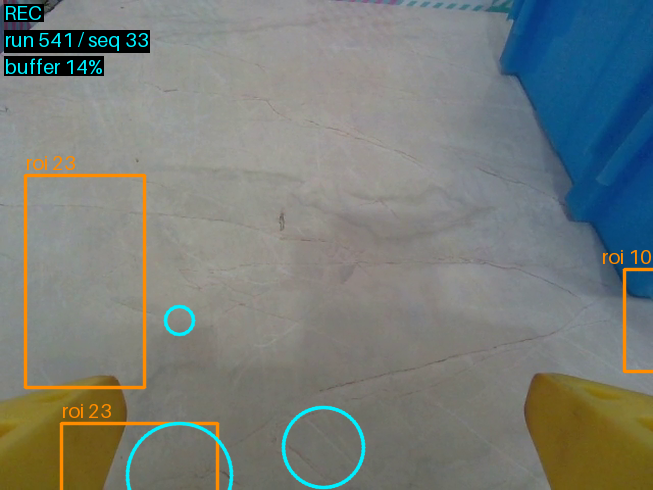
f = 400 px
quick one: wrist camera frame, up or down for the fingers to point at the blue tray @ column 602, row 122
up
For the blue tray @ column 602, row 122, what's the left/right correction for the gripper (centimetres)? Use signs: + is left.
-12.6
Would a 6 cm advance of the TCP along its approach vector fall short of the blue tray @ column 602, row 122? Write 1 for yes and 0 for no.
1
